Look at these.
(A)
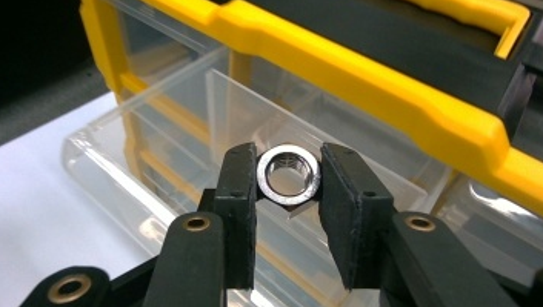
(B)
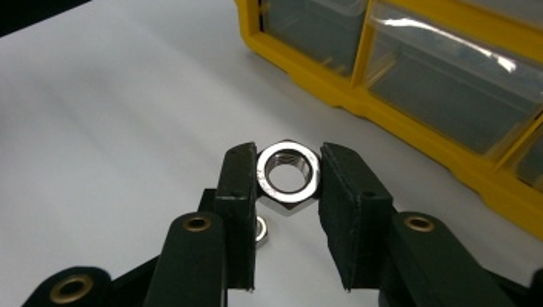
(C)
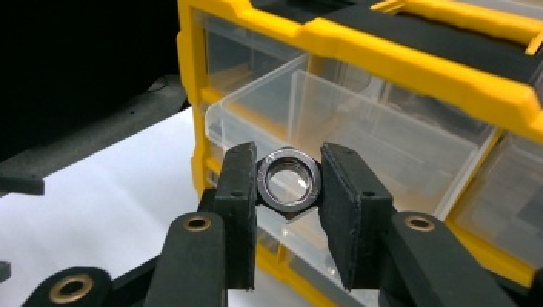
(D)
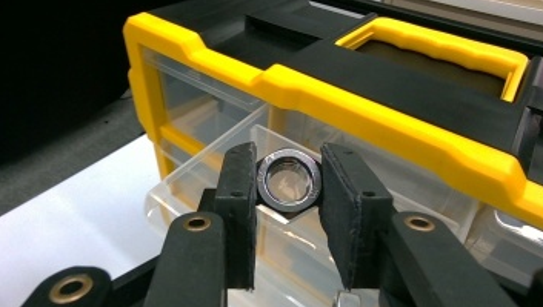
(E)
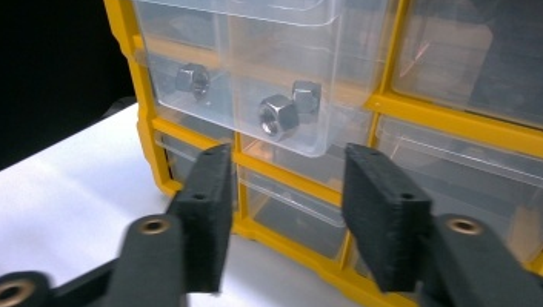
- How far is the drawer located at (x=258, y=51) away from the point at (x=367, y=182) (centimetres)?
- approx. 8.7 cm
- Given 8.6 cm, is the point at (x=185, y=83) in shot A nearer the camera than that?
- no
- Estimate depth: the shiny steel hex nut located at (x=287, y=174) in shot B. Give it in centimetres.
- approx. 26.2 cm
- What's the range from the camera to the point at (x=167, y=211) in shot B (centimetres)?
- approx. 24.6 cm
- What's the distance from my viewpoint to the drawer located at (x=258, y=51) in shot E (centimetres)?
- approx. 14.8 cm
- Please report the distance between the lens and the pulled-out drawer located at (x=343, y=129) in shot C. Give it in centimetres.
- approx. 21.6 cm
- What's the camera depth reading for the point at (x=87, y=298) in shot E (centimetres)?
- approx. 6.3 cm
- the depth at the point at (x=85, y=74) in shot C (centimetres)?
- approx. 135.0 cm
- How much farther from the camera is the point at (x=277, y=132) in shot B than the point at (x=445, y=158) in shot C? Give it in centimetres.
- 10.8 cm
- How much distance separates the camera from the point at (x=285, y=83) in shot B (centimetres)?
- approx. 32.6 cm
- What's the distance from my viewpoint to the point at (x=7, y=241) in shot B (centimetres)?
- approx. 23.4 cm
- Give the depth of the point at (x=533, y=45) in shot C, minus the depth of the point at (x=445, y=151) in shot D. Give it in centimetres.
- 6.3 cm
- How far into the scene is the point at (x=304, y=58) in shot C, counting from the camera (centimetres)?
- approx. 22.0 cm
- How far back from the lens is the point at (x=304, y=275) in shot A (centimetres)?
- approx. 26.3 cm
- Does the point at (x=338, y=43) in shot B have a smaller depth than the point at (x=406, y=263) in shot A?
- no
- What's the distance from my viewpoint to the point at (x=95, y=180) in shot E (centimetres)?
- approx. 46.9 cm
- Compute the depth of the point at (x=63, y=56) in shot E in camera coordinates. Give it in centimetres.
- approx. 132.6 cm
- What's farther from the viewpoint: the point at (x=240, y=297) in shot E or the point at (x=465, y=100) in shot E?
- the point at (x=240, y=297) in shot E
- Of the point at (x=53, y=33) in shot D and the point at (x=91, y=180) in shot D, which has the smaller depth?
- the point at (x=91, y=180) in shot D
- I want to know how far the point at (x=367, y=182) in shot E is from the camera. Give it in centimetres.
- approx. 8.6 cm
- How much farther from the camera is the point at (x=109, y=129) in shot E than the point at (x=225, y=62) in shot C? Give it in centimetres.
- 27.5 cm
